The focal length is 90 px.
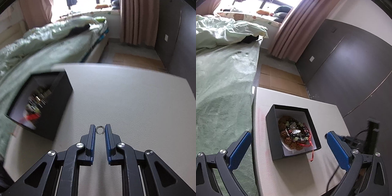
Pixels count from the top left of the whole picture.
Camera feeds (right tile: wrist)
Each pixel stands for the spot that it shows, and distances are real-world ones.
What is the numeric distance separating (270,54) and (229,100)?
149.0 centimetres

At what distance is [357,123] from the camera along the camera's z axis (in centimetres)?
62.4

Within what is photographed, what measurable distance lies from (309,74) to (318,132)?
3.747ft

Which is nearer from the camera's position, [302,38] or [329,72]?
[329,72]

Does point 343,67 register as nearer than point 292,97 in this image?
No

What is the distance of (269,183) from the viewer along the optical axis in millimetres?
121

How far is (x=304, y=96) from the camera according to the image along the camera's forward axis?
1.197 meters

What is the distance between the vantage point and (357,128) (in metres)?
0.616

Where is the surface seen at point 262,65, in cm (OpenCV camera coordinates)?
(-44.0, -46.8, 120.2)

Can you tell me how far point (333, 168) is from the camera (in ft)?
0.700

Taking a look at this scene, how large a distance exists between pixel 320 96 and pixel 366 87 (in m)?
0.569

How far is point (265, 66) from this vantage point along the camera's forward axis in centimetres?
122.9

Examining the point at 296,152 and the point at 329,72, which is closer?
the point at 296,152

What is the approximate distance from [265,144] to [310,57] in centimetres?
146.3

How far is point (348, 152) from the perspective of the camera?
0.211ft

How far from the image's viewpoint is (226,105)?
0.184 metres

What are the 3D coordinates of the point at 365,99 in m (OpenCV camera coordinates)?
(0.594, 0.004, 0.606)
